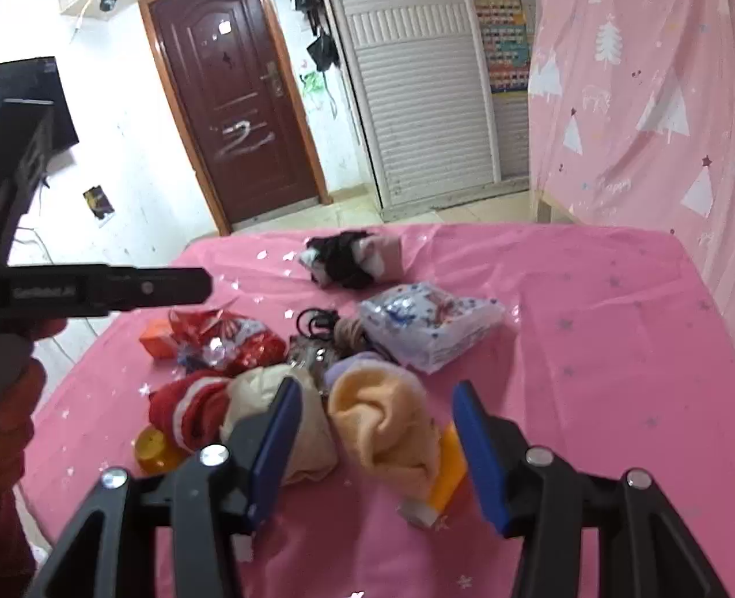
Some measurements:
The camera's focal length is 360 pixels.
From where this photo was taken, how far away is the beige sock at [315, 437]?
A. 5.8 inches B. 9.6 inches C. 15.9 inches D. 26.3 inches
A
What's the distance to the peach sock at [382, 419] from the camera position?
A. 4.5 inches B. 2.8 inches
A
If I'm looking through this camera, how far away is pixel [464, 42]?
A. 30.5 inches B. 59.5 inches
B
Roughly how far is the beige sock at [315, 437] from the peach sock at [382, 419] in the actual scene?
A. 1.3 inches B. 2.8 inches C. 1.9 inches D. 4.1 inches
C
From where the camera stands, is pixel [657, 359] or pixel [469, 108] closer?
A. pixel [657, 359] B. pixel [469, 108]
A
need distance pixel [606, 492] to pixel [657, 359]
A. 10.8 inches B. 5.7 inches C. 20.4 inches
B
I'd like to know which is nearer the camera: pixel [563, 363] or pixel [119, 489].
A. pixel [563, 363] B. pixel [119, 489]
B
What is the distance between the camera and pixel [606, 492]?
A. 1.3 inches B. 2.4 inches C. 4.7 inches
B
